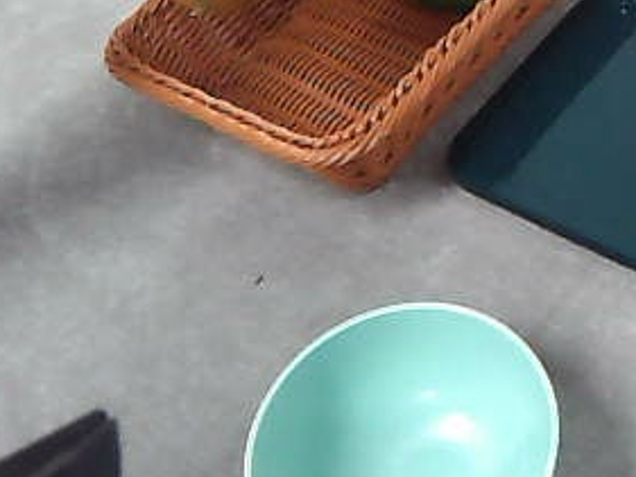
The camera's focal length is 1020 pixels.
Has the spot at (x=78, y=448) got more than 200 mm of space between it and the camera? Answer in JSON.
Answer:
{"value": false}
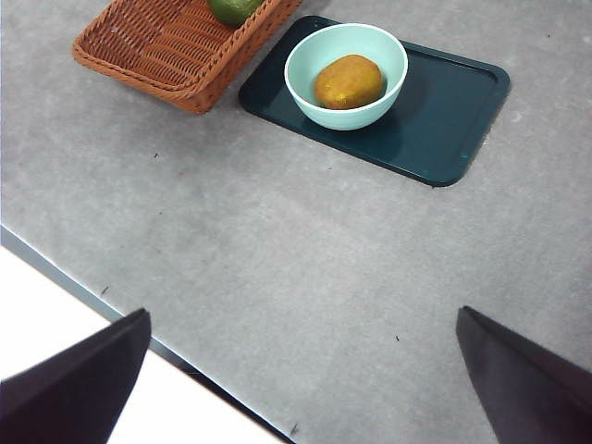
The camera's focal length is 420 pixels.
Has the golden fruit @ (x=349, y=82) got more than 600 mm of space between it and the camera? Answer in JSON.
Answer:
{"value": false}
